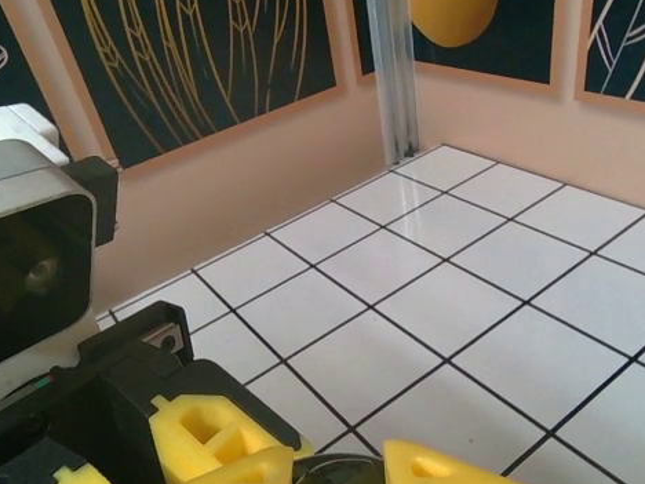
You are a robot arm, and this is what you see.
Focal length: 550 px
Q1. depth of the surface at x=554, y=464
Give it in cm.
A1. It's about 35.1 cm away.

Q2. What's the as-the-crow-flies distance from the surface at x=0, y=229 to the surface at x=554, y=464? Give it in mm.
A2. ~362 mm

